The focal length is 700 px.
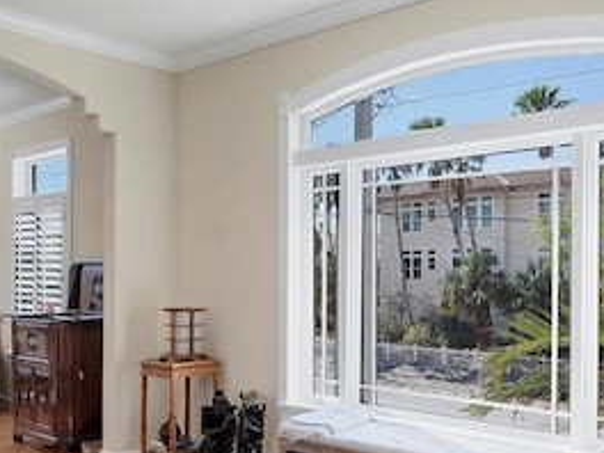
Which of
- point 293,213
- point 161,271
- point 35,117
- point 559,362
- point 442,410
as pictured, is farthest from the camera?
point 35,117

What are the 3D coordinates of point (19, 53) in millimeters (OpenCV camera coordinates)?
(-1584, -1001, 4721)

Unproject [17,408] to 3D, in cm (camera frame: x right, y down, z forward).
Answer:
(-209, 141, 600)

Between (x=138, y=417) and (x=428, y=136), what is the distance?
9.42 feet

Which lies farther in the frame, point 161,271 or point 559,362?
point 161,271

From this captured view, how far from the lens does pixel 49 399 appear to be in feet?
18.4

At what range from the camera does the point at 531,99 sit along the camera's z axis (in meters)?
3.23

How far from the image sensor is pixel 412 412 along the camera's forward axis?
3788 millimetres

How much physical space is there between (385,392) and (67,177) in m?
3.96

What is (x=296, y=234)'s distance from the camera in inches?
174

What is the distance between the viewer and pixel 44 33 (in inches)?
189

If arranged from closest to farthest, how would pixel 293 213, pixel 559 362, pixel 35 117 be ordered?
pixel 559 362 → pixel 293 213 → pixel 35 117

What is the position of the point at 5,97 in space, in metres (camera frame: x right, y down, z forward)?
(-2.43, -1.09, 6.90)

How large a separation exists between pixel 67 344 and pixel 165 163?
5.06 ft

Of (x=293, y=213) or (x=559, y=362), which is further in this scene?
(x=293, y=213)

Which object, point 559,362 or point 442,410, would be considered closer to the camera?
point 559,362

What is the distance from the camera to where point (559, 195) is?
3138 mm

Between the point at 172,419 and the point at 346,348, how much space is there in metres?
1.20

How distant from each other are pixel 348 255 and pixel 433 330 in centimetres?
70

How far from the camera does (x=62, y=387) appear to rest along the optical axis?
18.3 feet

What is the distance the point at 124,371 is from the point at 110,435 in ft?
1.46

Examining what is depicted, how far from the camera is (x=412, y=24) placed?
3710 millimetres

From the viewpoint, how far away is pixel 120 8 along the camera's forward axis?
173 inches
